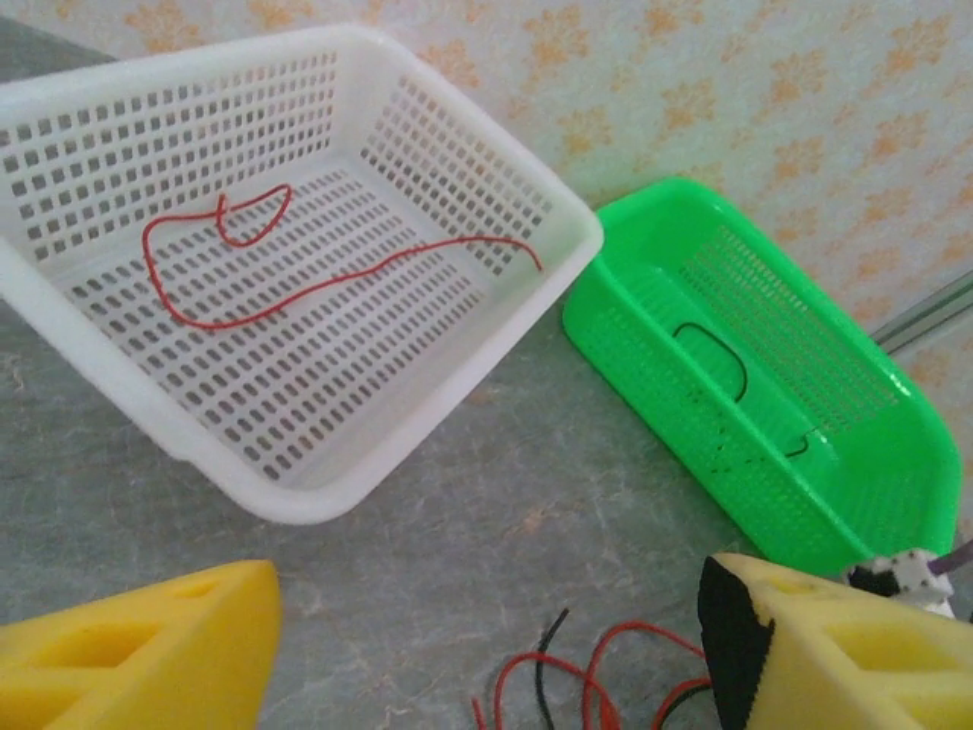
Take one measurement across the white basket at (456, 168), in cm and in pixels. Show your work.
Actual span: about 26.8 cm
Edges: (91, 67), (458, 403)
Span in the image = sqrt((458 - 91)^2 + (403 - 67)^2) = 498 px
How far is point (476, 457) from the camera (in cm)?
42.4
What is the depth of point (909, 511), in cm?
49.7
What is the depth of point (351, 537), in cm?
35.3
